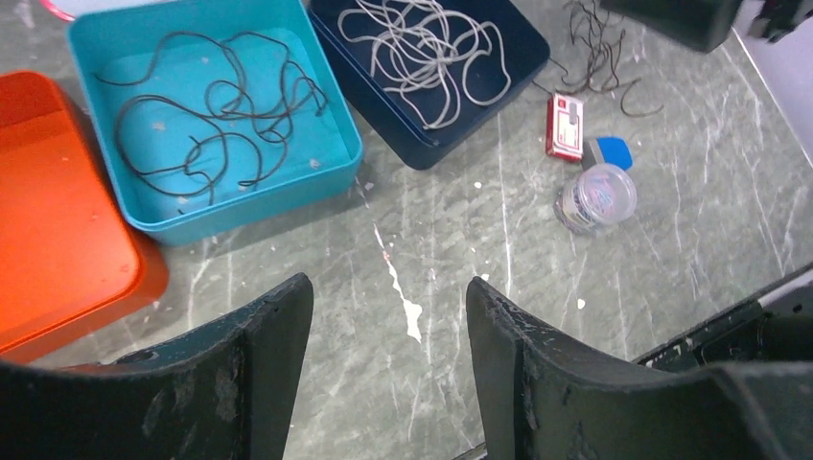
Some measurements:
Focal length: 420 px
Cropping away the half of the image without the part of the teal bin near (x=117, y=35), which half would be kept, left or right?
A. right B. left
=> B
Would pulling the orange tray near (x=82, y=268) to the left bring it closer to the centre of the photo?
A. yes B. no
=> B
